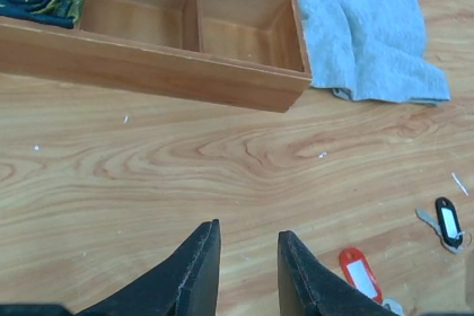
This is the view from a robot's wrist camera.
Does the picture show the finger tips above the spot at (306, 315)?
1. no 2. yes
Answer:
2
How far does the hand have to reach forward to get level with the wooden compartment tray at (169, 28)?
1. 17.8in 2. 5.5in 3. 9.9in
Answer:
3
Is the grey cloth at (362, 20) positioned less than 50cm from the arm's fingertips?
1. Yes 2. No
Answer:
1
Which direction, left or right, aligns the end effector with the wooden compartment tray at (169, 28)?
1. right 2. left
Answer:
2
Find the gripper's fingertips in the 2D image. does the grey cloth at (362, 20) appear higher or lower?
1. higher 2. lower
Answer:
1
